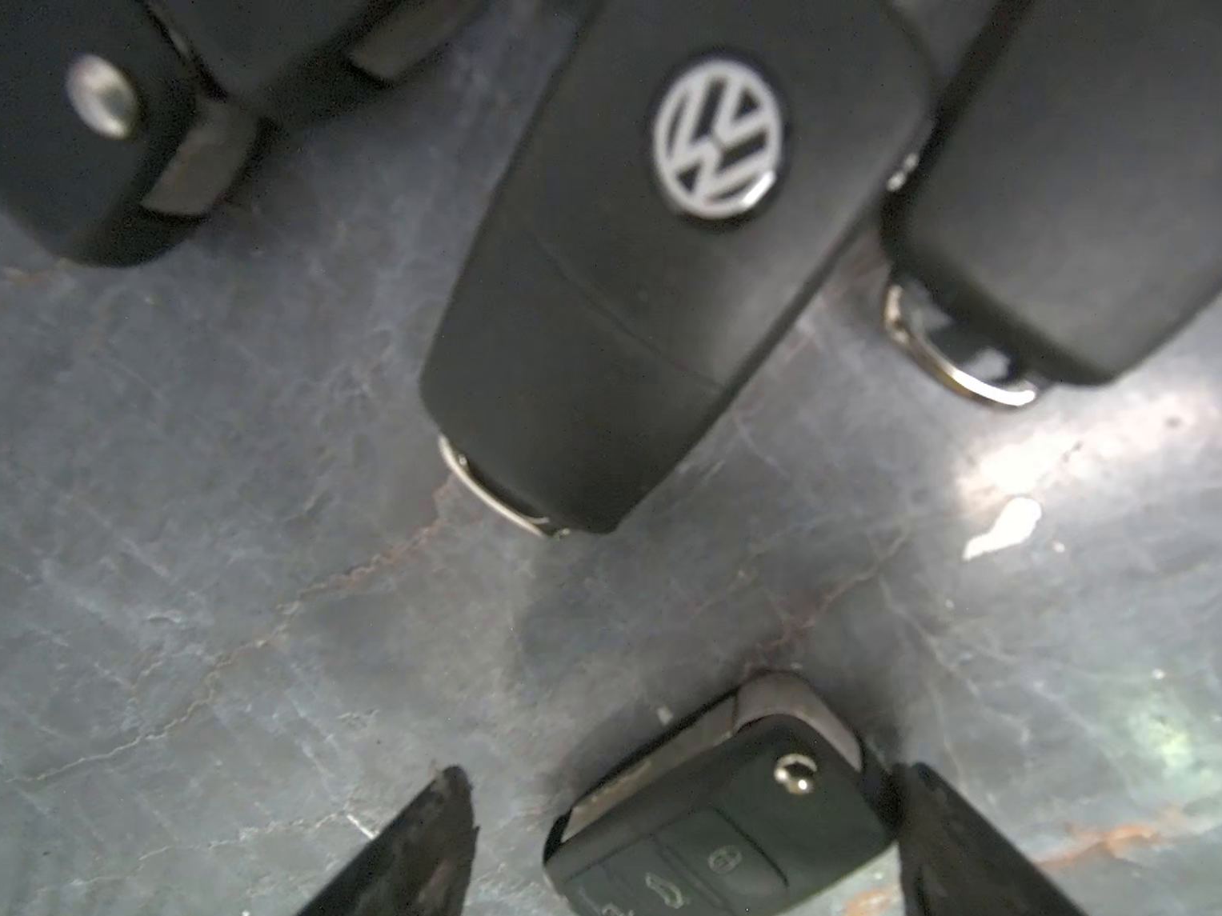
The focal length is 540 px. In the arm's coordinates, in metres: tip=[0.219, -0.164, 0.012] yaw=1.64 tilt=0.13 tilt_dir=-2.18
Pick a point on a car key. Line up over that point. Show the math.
Car key: at (719, 839)
Where the gripper would land: (682, 789)
Error right in the image ≈ 0.007 m
Error up in the image ≈ 0.001 m
Image right, in the arm's axes = (cos(yaw), sin(yaw)) = (cos(1.64), sin(1.64)) = (-0.069, 0.998)
Image up, in the arm's axes = (-sin(yaw), cos(yaw)) = (-0.998, -0.069)
Move = error right × image right + error up × image up = 0.007 × (-0.069, 0.998) + 0.001 × (-0.998, -0.069) = (-0.001, 0.007) m
Goal = tip + move = (0.219, -0.164) + (-0.001, 0.007) = (0.218, -0.157) m
Distance to move = √((-0.001)² + 0.007²) = 0.007 m
Already lined up (within 0.02 m)? 0.007 < 0.02, so yes
